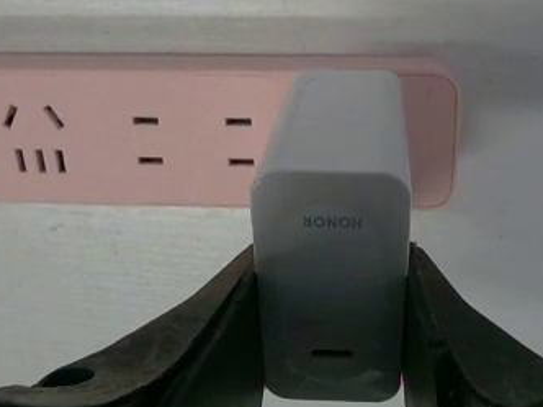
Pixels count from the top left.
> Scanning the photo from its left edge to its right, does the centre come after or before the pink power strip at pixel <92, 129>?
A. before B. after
B.
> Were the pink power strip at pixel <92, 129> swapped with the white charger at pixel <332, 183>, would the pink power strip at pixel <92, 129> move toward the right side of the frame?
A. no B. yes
B.
